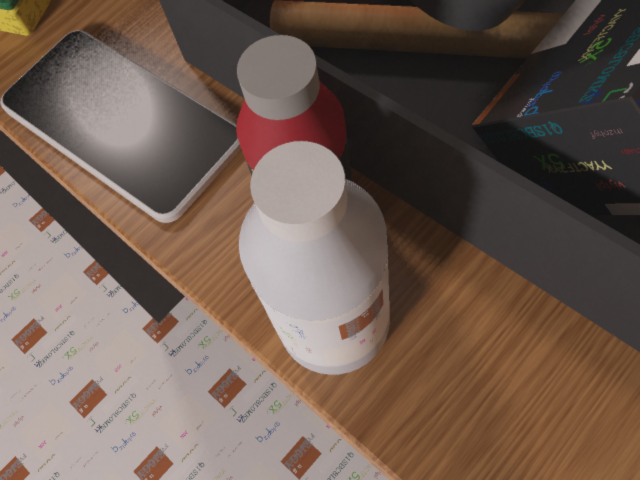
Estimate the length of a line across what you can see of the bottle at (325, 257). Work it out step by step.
Actual span ≈ 5.3 cm
Edges: (241, 260), (387, 255)
Span in the image = √((387 − 241)² + (260 − 255)²) = 146 px
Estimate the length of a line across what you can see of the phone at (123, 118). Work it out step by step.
Actual span ≈ 7.0 cm
Edges: (87, 170), (155, 75)
Span in the image = √((155 − 87)² + (170 − 75)²) = 117 px
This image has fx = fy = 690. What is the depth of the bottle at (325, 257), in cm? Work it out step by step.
Distance from the camera = focal length × actual span / span in the image = 690 × 5.3 / 146 = 25.0 cm
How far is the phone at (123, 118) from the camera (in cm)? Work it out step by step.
Distance from the camera = focal length × actual span / span in the image = 690 × 7.0 / 117 = 41.3 cm
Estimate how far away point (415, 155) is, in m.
0.316
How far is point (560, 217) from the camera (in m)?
0.275
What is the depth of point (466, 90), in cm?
38.6
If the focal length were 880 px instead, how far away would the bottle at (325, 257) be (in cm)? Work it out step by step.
Distance from the camera = focal length × actual span / span in the image = 880 × 5.3 / 146 = 31.9 cm
